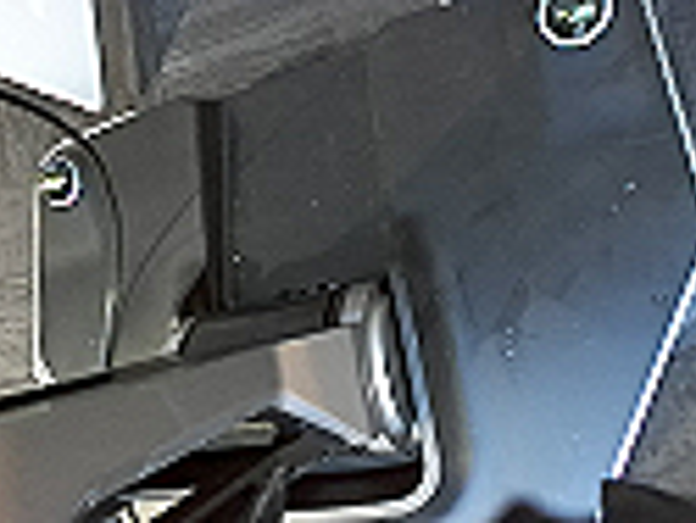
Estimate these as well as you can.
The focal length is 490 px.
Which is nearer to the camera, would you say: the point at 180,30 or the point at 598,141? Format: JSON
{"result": "point at 598,141"}
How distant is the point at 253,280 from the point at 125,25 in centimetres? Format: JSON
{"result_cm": 31.5}
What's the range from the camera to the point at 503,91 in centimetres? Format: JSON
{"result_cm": 40.5}
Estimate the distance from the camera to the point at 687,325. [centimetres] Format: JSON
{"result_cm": 37.6}
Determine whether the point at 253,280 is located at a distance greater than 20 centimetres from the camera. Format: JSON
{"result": true}
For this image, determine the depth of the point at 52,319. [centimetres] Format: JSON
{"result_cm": 55.1}
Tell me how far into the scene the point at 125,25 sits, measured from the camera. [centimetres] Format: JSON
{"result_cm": 53.3}
